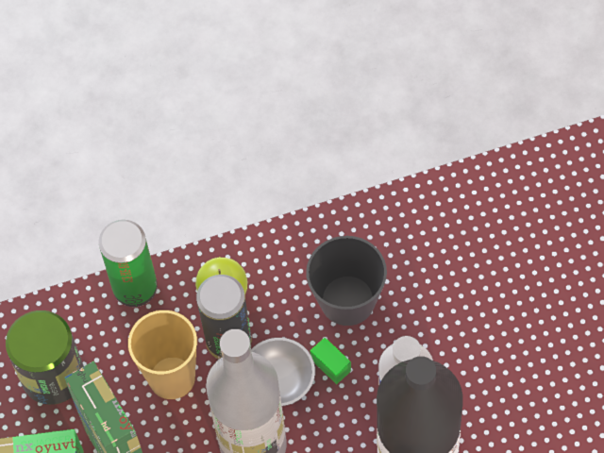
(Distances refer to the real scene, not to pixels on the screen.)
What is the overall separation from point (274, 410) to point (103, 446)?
0.604ft

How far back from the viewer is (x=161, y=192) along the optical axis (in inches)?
131.16

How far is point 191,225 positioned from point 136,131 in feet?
0.660

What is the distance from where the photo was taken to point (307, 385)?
7.489ft

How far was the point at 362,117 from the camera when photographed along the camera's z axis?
3.378m

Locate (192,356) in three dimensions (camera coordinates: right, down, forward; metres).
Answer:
(-0.121, 0.143, 2.205)

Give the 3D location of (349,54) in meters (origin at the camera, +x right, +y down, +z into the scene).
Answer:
(0.082, -0.295, 3.432)

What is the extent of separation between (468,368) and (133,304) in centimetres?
39.6

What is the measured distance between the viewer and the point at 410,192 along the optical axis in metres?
2.403

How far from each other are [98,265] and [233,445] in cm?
114.5

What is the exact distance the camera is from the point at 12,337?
2.222 metres

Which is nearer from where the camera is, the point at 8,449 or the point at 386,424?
the point at 386,424

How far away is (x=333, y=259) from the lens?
7.610 ft

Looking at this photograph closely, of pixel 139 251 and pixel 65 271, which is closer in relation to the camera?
pixel 139 251

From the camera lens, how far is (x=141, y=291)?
2314 millimetres

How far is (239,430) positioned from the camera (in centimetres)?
212.4

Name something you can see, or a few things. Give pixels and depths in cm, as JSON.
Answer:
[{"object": "can", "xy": [128, 262], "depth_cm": 223.8}, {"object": "cup", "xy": [165, 352], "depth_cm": 230.7}]
